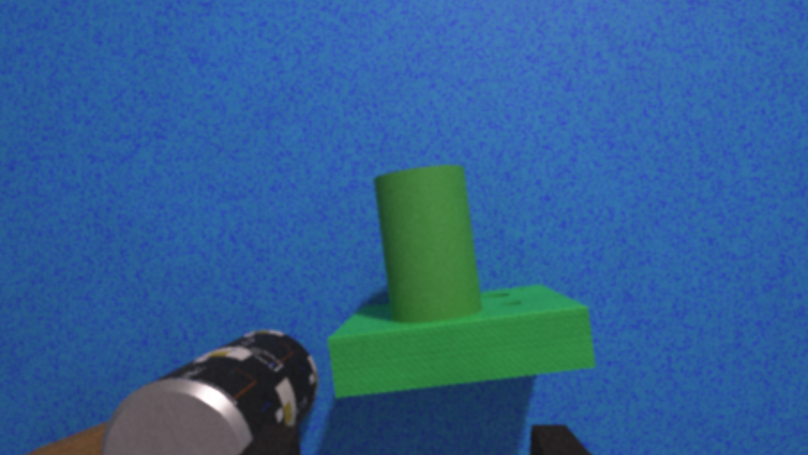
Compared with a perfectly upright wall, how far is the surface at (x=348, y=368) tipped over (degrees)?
approx. 90°

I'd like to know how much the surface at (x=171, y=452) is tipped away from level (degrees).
approx. 0°

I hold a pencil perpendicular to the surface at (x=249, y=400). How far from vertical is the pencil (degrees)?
approx. 90°

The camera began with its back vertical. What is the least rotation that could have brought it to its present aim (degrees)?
approx. 86°

